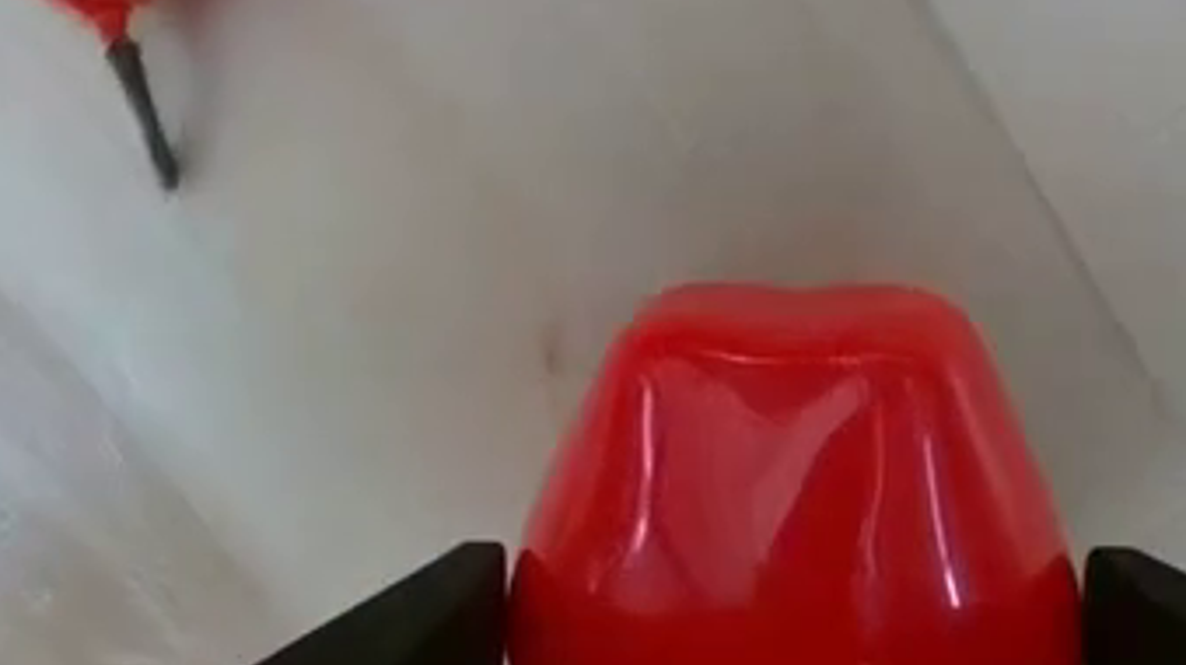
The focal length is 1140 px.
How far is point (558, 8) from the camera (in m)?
0.107
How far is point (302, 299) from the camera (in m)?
0.118
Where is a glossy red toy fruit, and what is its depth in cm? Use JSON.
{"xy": [788, 589], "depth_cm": 9.4}
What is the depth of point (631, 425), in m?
0.097
